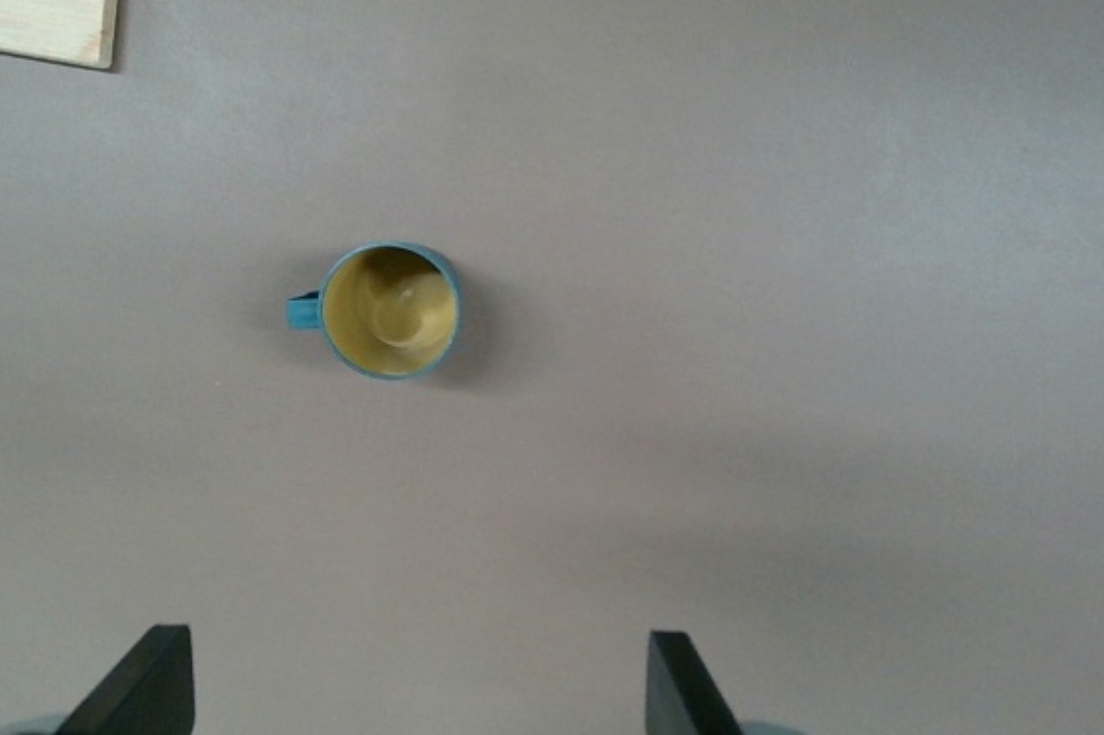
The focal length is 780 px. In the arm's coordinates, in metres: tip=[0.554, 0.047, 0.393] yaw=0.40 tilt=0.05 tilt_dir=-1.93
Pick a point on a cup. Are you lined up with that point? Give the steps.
Cup: at (385, 303)
Where the gripper would land: (477, 363)
Error right in the picture ≈ -0.064 m
Error up in the picture ≈ 0.043 m
Picture right, in the arm's axes = (cos(yaw), sin(yaw)) = (cos(0.40), sin(0.40)) = (0.921, 0.389)
Picture up, in the arm's axes = (-sin(yaw), cos(yaw)) = (-0.389, 0.921)
Move = error right × picture right + error up × picture up = -0.064 × (0.921, 0.389) + 0.043 × (-0.389, 0.921) = (-0.076, 0.015) m
Goal = tip + move = (0.554, 0.047) + (-0.076, 0.015) = (0.478, 0.062) m
Length of the move = √((-0.076)² + 0.015²) = 0.077 m
Lined up (within 0.02 m)? 0.077 ≥ 0.02, so no
